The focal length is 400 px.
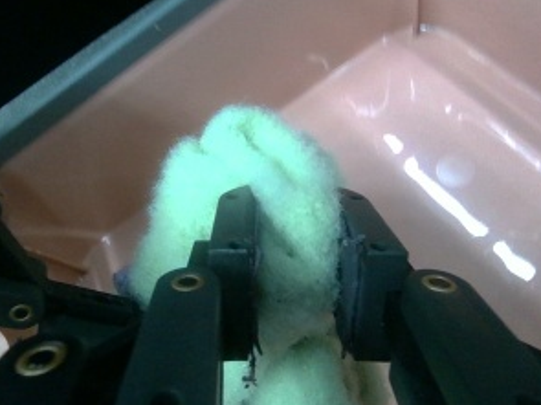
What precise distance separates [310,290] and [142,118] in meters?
0.13

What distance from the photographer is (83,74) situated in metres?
0.16

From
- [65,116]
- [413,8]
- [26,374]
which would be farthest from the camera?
[413,8]

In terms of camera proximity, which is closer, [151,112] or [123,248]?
[151,112]

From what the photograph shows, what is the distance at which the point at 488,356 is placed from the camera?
5.5cm

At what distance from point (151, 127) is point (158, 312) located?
0.14 metres

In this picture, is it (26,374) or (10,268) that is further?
(10,268)

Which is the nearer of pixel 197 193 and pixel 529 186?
pixel 197 193

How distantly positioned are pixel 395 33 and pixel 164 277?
20.2 cm

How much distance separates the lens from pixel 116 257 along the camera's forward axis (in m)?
0.22

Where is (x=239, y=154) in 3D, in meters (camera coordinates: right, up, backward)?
(-0.008, 0.011, -0.095)

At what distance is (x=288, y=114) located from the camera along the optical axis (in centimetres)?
22.1

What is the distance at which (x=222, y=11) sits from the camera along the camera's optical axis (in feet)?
0.54

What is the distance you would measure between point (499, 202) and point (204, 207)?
0.14 m

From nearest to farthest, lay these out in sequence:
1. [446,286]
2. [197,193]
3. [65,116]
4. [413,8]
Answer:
1. [446,286]
2. [197,193]
3. [65,116]
4. [413,8]

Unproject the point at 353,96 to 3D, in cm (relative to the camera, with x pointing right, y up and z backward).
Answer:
(4.4, 5.7, -21.4)

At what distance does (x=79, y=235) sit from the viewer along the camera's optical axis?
0.21 m

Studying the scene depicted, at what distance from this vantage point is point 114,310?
9.9 centimetres

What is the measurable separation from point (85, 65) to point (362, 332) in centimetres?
14.6

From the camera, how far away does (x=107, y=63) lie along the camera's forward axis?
15.8 cm

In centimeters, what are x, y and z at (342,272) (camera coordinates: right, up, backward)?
(1.5, -1.5, -8.6)

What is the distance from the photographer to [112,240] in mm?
222
